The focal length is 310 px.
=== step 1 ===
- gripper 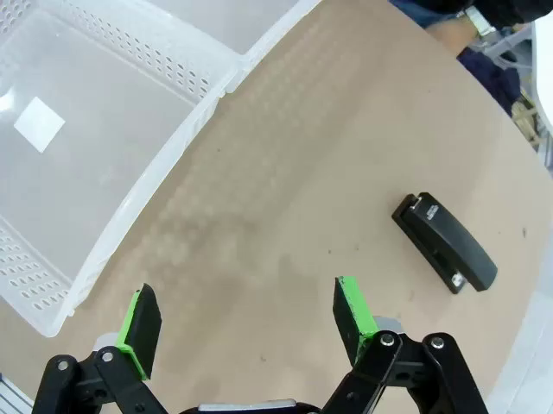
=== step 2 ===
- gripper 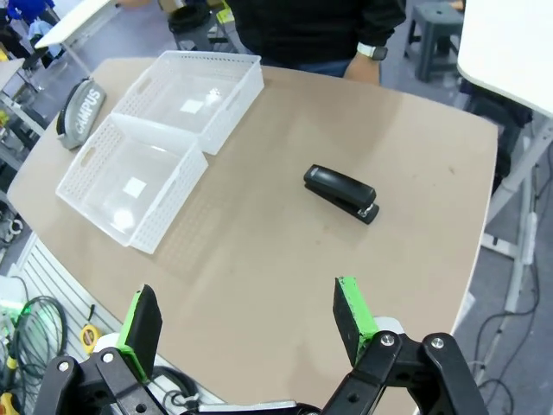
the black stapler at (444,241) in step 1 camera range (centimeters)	25.0
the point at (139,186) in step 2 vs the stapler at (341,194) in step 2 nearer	stapler at (341,194) in step 2
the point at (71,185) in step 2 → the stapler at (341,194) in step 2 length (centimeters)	54.6
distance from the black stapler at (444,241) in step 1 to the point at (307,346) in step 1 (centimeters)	15.1
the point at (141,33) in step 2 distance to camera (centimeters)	277.1
